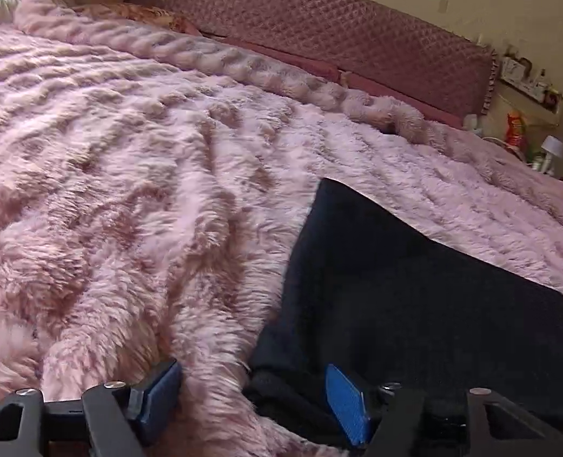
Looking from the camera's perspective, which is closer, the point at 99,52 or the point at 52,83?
the point at 52,83

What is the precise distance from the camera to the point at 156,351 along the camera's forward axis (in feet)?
0.50

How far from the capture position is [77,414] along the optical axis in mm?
81

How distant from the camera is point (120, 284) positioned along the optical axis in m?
0.17

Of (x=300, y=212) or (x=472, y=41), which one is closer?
(x=300, y=212)

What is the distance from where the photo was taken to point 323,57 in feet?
6.51

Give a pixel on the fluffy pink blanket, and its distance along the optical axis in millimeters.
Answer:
(50, 194), 225 millimeters

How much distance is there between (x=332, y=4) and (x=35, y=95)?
76.12 inches

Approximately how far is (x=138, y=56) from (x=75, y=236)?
36.51 inches

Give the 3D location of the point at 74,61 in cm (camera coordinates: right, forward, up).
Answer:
(-38.1, 65.1, 32.8)

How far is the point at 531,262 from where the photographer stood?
404mm

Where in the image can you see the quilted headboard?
(310, 26)

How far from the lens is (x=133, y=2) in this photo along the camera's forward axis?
6.484 feet

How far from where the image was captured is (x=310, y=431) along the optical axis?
0.14m

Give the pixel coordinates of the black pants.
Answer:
[445,302]

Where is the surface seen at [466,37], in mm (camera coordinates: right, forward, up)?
(1128, 2092, 1189)

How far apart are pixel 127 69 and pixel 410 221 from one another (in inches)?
22.73

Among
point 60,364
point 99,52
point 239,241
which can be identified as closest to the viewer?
point 60,364

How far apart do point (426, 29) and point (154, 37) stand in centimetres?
155.4

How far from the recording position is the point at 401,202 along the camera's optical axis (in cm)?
43.4
